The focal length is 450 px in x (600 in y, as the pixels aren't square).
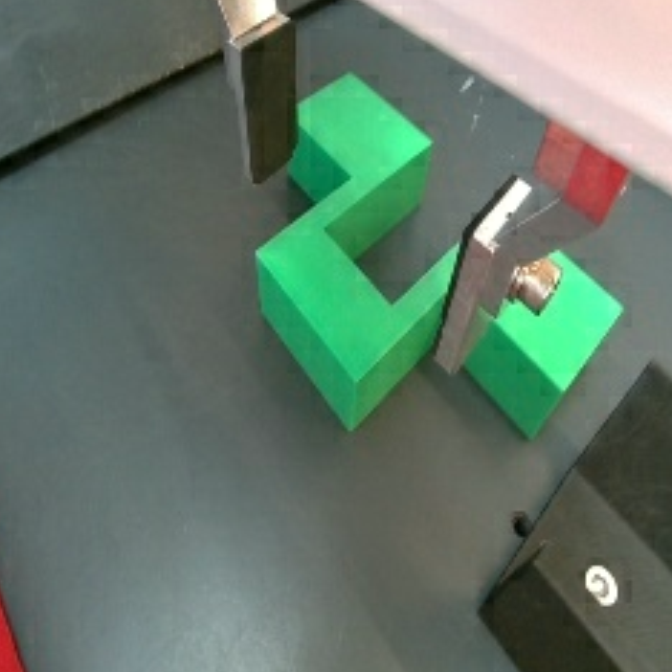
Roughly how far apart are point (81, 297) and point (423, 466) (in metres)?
0.163

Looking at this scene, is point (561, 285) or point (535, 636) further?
point (561, 285)

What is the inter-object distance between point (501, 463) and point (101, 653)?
151 millimetres

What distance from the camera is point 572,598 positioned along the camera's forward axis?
0.368ft

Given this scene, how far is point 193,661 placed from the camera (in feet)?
0.471

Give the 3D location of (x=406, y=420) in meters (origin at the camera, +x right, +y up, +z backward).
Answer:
(0.029, -0.026, -0.186)

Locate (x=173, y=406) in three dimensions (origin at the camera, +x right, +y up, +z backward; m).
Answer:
(-0.067, -0.022, -0.183)

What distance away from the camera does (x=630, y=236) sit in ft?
0.793

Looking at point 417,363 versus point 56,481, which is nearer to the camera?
point 56,481

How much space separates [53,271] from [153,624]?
0.137 meters

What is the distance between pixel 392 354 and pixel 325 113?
10.9 cm

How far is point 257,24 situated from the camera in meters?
0.143

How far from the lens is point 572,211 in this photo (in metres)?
0.094

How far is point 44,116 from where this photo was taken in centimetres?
24.0

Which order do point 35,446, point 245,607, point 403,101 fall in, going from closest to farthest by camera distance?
point 245,607 → point 35,446 → point 403,101

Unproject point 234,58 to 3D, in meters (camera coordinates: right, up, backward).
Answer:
(-0.033, 0.067, -0.143)

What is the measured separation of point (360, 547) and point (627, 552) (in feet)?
0.310

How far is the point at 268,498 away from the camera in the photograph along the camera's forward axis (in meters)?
0.169

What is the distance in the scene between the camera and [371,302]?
0.175 m

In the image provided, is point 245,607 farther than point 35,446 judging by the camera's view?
No

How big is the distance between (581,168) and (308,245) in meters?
0.114

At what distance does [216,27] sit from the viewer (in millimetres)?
287

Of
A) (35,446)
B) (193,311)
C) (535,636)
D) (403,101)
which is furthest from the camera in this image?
(403,101)
